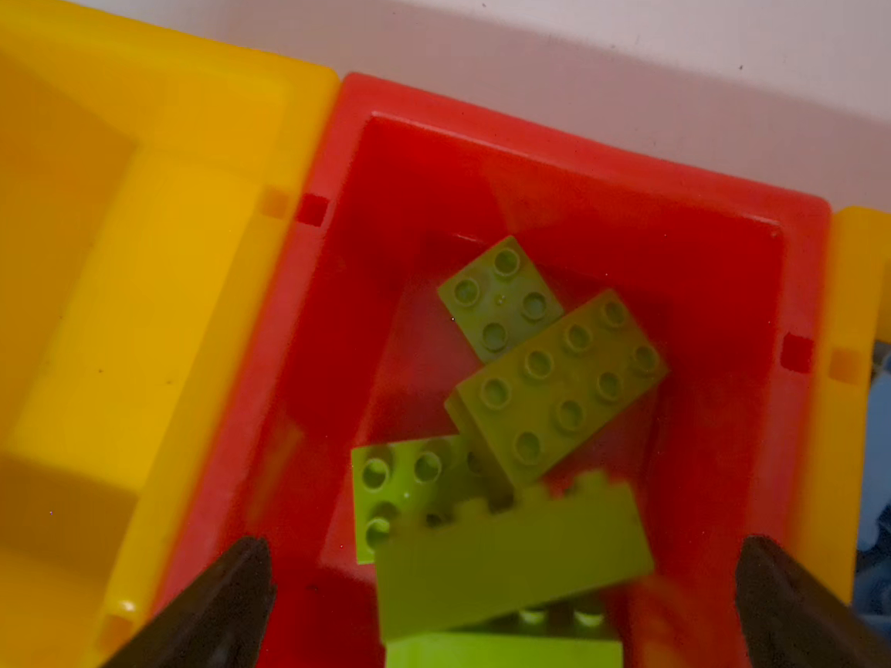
<question>Would the horizontal pixel coordinate of the centre be smaller than that of the red bin near (585,169)?</question>
<answer>yes</answer>
<question>If the robot was trying to centre the red bin near (585,169), did its aim overshoot to the right?</question>
<answer>no</answer>
